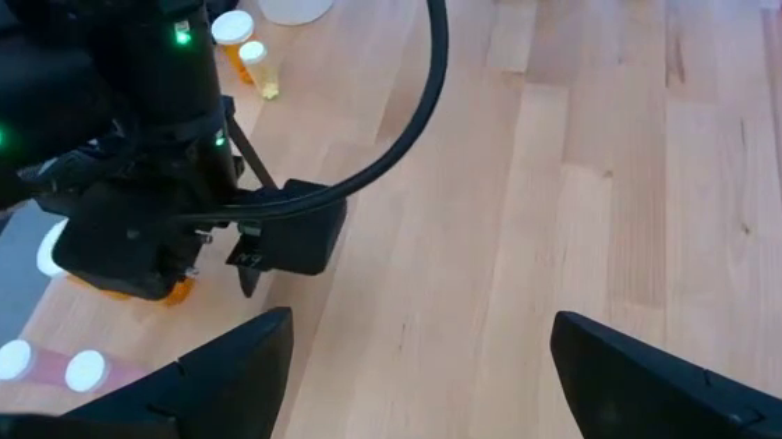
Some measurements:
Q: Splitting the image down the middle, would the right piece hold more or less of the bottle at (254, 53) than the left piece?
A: less
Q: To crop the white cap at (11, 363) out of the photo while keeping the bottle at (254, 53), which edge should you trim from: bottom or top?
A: bottom
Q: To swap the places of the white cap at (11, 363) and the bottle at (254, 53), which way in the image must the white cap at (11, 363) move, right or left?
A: right
